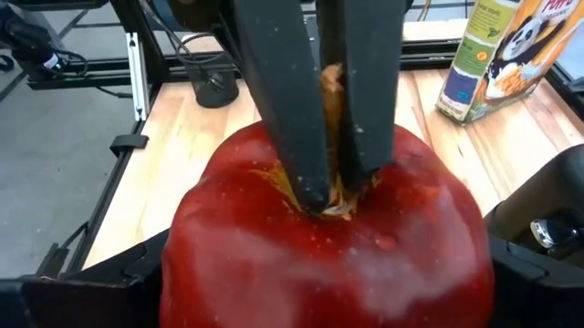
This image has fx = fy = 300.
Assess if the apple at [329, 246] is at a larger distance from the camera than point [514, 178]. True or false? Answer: false
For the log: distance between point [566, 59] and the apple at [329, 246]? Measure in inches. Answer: It's about 27.9 inches.
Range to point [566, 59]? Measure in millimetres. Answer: It's 524 millimetres away.
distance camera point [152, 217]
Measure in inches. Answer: I'd say 16.1 inches.
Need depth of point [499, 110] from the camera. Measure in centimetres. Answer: Approximately 49.1 centimetres.
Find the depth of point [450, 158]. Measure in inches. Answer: That's 17.3 inches.
